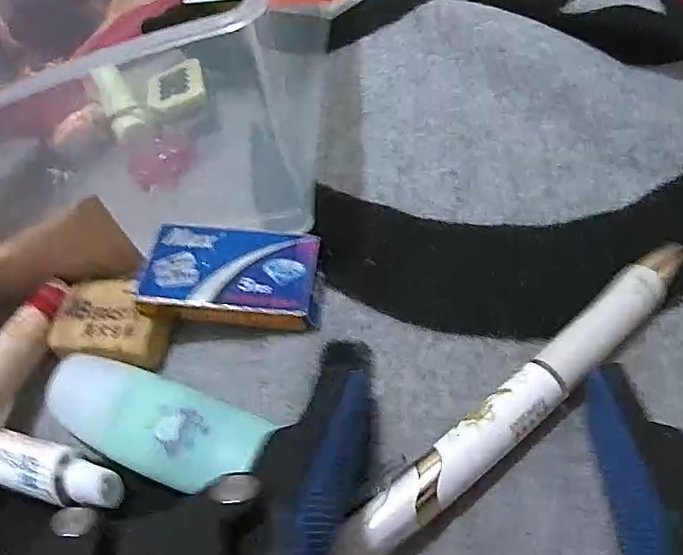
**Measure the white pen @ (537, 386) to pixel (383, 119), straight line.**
11.6 cm

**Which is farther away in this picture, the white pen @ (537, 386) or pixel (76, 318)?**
Pixel (76, 318)

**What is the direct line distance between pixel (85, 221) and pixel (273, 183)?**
5.8 cm

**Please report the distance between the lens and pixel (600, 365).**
11.8 cm

